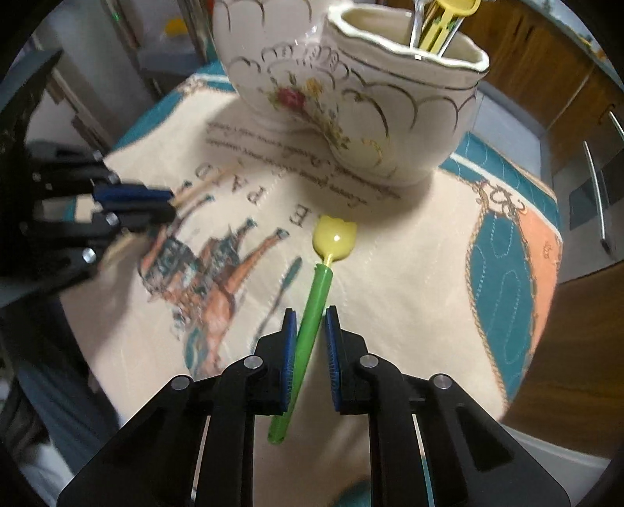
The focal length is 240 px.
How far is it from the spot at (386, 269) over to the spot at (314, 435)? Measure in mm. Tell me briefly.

It's about 106 mm.

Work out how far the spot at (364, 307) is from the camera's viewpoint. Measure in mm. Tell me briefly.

Roughly 129 mm from the viewpoint.

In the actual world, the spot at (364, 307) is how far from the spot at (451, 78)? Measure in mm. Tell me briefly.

Straight line: 121 mm.

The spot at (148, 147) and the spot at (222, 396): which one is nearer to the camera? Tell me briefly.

The spot at (222, 396) is closer to the camera.

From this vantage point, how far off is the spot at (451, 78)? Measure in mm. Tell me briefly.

The spot at (451, 78) sits about 63 mm away.

